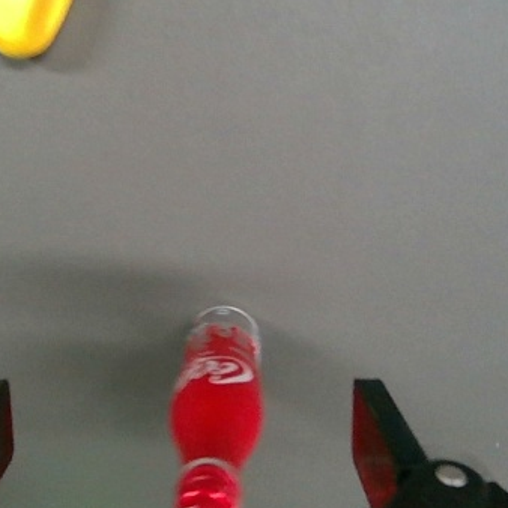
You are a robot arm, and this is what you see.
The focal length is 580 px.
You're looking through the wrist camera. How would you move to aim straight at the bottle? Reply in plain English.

Move 0 inches right and 3 inches down to align with the bottle.

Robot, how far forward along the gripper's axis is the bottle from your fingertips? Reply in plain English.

4 inches along the approach axis.

